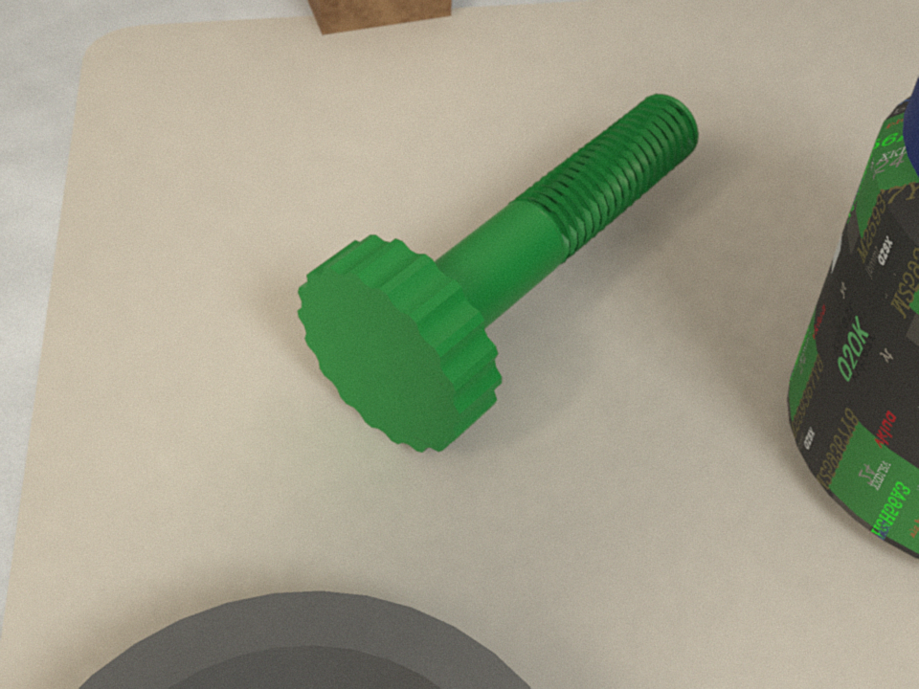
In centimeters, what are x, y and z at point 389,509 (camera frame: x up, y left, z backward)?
(-3.6, 1.5, -24.8)

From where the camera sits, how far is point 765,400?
272 mm

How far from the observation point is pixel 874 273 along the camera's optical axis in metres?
0.213

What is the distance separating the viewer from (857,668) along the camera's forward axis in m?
0.225

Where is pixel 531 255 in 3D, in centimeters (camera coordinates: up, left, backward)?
(2.1, -1.7, -26.1)

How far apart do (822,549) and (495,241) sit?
0.322 feet

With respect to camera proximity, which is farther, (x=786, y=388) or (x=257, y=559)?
(x=786, y=388)

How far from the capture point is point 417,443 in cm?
25.3

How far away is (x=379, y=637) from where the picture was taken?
201 millimetres

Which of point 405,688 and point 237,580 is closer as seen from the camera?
point 405,688

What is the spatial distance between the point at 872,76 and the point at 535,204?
0.161 meters

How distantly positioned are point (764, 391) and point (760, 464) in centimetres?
2.2

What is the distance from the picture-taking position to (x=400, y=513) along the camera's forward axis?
0.248m

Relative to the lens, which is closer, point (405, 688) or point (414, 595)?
point (405, 688)

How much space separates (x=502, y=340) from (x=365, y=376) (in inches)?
1.80

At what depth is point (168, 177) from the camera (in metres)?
0.323

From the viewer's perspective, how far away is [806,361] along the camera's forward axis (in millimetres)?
250
